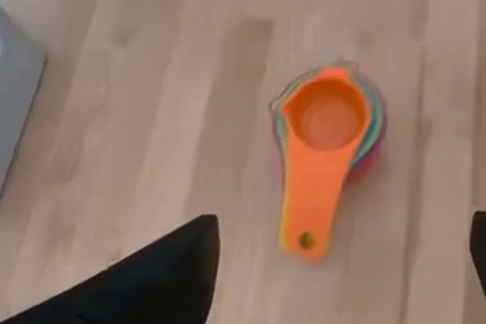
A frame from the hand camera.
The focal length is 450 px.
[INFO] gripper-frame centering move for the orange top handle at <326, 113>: 0.3 cm right and 2.4 cm down.
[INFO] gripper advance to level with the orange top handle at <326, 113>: 22.8 cm.
